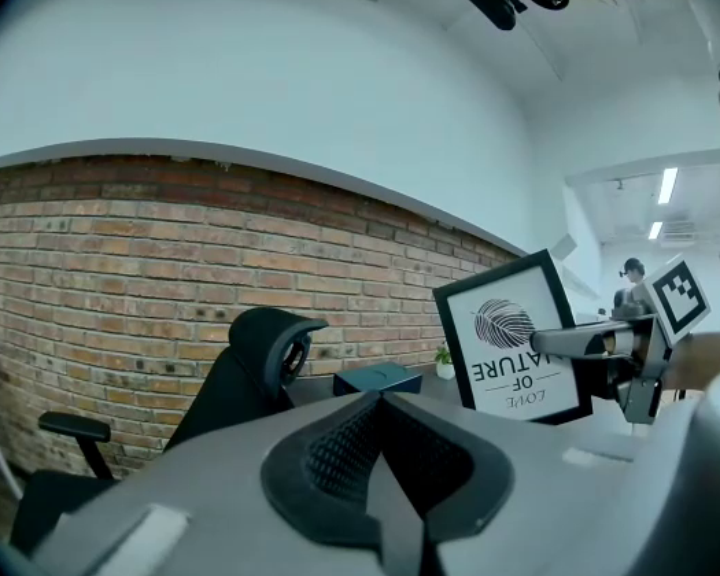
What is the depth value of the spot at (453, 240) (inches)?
38.2in.
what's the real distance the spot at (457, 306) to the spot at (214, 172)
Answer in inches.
30.1in.
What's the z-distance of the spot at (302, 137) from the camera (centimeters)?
52.5cm.
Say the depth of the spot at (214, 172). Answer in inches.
21.4in.
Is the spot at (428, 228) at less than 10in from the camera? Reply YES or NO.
NO.
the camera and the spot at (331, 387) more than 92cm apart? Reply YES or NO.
NO.
